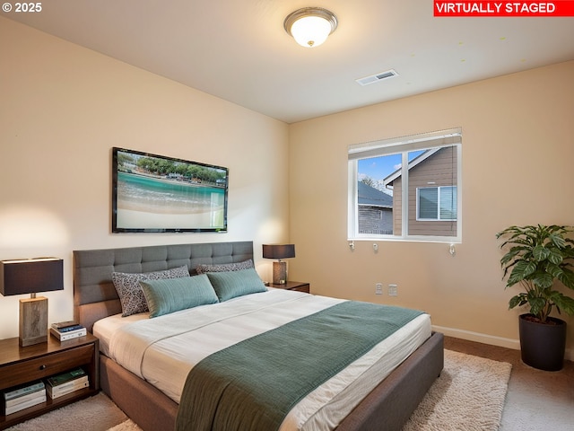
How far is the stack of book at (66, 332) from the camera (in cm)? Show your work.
Edge pixels: (51, 334), (85, 327)
True size: about 26.8 cm
Size in the image = sqrt((85 - 51)^2 + (334 - 327)^2) = 35 px
Focal length: about 320 px
Distance = focal length * true size / size in the image = 320 * 26.8 / 35 = 245.0 cm
